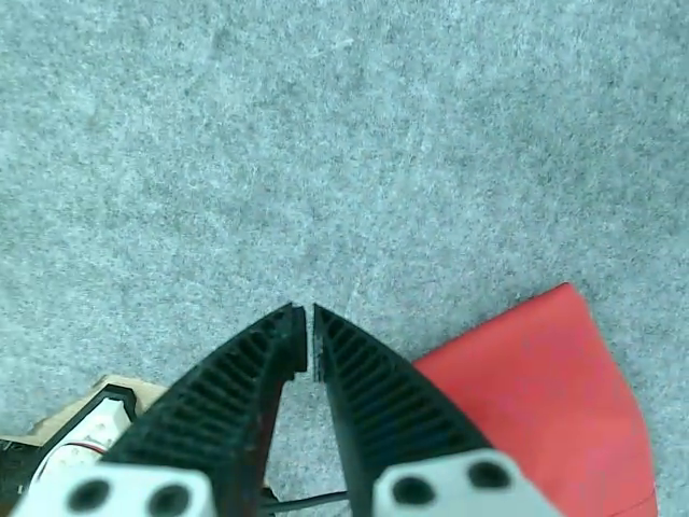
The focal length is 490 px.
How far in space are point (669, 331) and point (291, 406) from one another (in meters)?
0.218

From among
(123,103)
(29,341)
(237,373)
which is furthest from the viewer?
(29,341)

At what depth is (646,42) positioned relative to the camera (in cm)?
22.2

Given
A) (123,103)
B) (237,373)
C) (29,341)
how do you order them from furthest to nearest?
(29,341), (123,103), (237,373)

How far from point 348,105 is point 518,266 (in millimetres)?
122

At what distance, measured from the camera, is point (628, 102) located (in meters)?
0.231

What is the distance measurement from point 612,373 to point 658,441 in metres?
0.079

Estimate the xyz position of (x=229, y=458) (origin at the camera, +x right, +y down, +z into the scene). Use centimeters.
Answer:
(-1.8, 3.5, 8.3)

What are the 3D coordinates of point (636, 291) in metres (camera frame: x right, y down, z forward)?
(0.163, 0.021, 0.268)

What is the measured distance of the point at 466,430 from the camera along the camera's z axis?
8.9 cm

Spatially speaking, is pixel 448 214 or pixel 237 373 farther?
pixel 448 214

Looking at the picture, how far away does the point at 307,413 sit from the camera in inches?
10.95

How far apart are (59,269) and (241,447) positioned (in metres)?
0.201

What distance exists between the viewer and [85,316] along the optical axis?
25.3 cm

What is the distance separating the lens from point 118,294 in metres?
0.250

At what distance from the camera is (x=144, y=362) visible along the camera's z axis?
0.263m

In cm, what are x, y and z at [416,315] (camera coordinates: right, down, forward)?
(4.2, 3.4, 26.3)

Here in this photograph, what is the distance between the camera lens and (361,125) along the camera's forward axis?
22.9 centimetres

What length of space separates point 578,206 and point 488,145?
59 millimetres

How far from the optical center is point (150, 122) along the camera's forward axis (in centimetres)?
22.4

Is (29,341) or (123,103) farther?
(29,341)

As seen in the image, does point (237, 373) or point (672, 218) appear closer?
point (237, 373)
